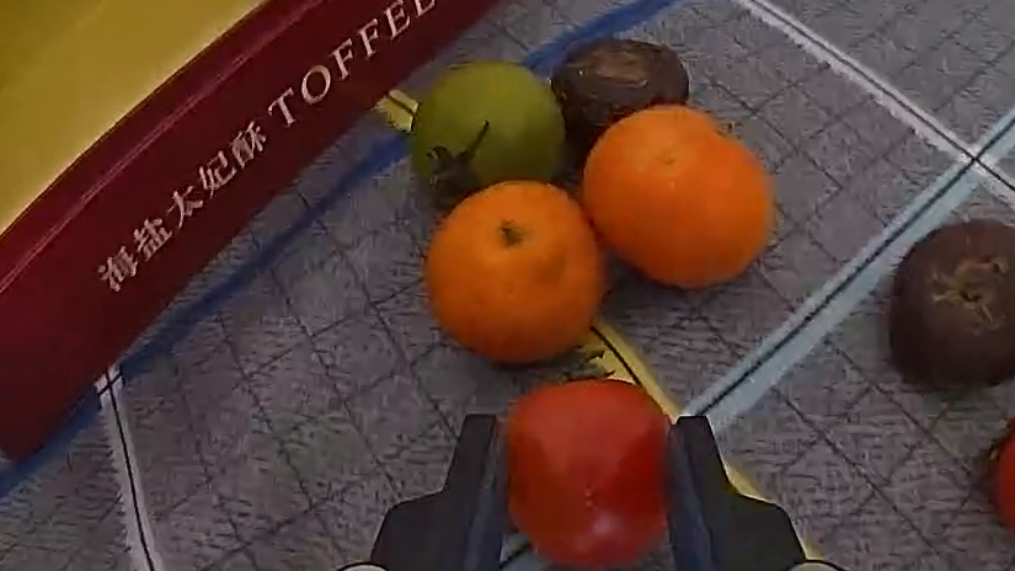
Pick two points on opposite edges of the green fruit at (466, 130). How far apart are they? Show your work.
Actual size ≈ 3.5 cm
Opposite edges: (412, 142), (559, 110)
Size in the image = sqrt((559 - 412)^2 + (142 - 110)^2) = 150 px
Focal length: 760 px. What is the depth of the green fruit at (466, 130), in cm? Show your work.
Distance = focal length * actual size / size in the image = 760 * 3.5 / 150 = 17.7 cm
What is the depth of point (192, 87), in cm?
15.6
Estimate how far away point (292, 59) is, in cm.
17.6
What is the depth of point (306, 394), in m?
0.16
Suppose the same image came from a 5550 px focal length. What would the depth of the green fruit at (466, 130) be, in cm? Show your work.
Distance = focal length * actual size / size in the image = 5550 * 3.5 / 150 = 129.5 cm
